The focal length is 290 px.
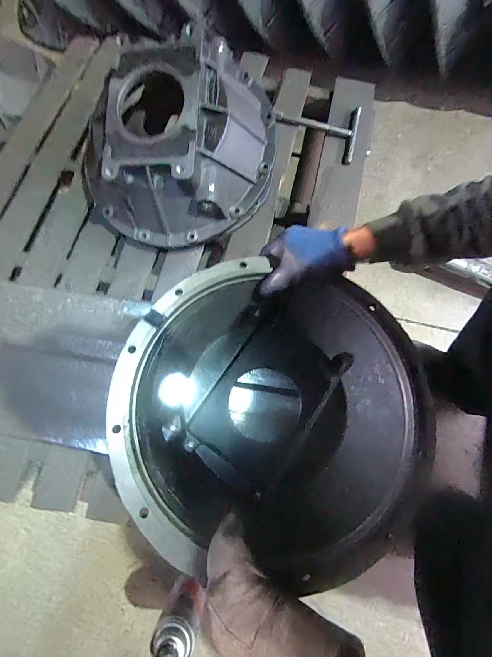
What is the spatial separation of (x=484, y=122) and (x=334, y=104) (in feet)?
1.304

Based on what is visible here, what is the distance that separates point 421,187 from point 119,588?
1096 millimetres

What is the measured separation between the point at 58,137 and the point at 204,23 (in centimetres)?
46.5

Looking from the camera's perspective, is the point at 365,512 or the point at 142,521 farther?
the point at 365,512

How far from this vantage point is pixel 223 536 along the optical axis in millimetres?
319

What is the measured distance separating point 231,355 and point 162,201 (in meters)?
0.303

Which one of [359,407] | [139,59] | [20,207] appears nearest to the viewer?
[359,407]

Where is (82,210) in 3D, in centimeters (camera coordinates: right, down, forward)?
(-37.1, -26.9, 67.1)

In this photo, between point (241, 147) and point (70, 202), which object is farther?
point (70, 202)

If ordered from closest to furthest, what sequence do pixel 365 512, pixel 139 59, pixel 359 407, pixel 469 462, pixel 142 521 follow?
pixel 142 521
pixel 365 512
pixel 359 407
pixel 139 59
pixel 469 462

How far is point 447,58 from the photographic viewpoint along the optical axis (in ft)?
2.502

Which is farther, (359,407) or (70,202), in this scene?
(70,202)

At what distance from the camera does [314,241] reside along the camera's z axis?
0.388 metres

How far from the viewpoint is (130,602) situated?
52.0 cm

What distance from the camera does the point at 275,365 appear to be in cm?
48.8

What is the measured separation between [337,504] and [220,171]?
1.816 ft

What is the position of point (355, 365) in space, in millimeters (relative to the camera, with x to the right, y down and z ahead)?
(163, 55, 438)

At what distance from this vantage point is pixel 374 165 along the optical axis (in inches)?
29.86

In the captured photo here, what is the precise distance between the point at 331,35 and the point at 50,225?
82.6 cm

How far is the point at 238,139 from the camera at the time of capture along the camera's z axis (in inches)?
20.60

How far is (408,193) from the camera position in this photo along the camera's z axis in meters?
0.760

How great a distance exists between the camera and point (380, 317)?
1.334ft

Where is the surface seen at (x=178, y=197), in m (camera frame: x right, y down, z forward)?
(-0.118, -0.229, 0.517)
